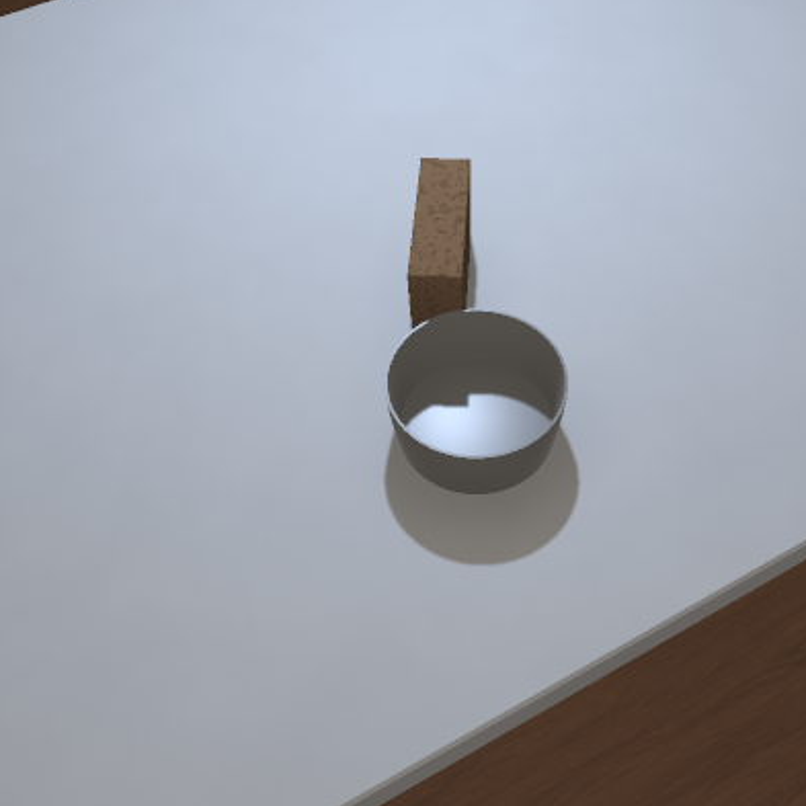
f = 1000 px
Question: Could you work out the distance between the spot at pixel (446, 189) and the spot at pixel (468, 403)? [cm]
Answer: 12.8 centimeters

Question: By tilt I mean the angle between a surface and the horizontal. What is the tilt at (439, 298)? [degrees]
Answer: 90°

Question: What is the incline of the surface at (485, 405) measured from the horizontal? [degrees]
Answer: 0°

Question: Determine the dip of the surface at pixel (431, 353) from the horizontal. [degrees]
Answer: 84°

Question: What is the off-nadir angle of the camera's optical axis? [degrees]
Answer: 35°

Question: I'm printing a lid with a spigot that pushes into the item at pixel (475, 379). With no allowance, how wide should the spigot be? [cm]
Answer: 9.6 centimeters

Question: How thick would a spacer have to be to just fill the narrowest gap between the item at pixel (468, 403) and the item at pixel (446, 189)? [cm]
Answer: 0.5 centimeters

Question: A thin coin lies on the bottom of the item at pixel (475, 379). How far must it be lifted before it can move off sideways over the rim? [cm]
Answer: 4.3 centimeters

